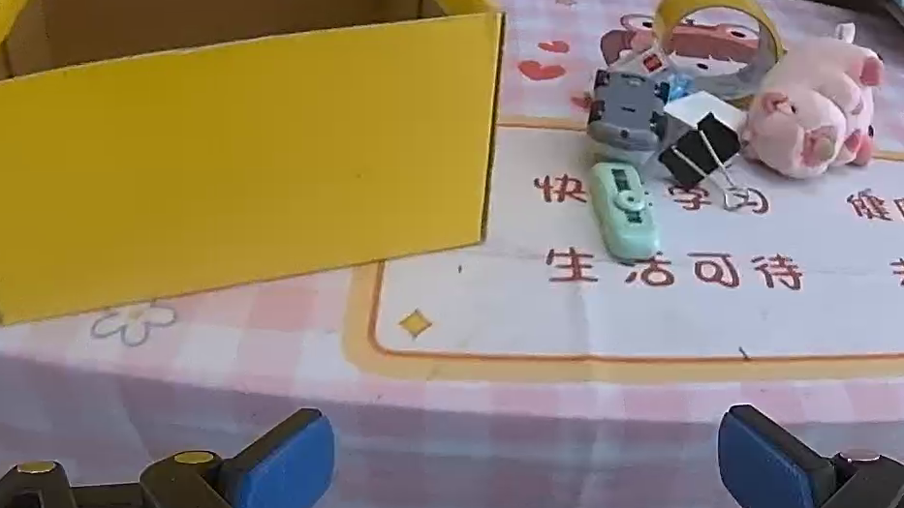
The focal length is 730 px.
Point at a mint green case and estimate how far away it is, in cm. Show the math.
Position in the image: (626, 211)
Edges: (595, 221), (650, 202)
Size in the image = √((650 − 595)² + (221 − 202)²) = 58 px
Actual size ≈ 3.0 cm
Depth = focal length × actual size ÷ size in the image = 730 × 3.0 ÷ 58 = 37.8 cm
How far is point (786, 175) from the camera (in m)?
0.434
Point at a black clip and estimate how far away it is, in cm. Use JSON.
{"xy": [697, 155], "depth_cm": 40.2}
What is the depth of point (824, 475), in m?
0.100
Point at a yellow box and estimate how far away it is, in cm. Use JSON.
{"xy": [217, 167], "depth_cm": 27.0}
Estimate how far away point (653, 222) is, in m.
0.362
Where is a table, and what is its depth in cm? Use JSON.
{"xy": [430, 448], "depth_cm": 28.7}
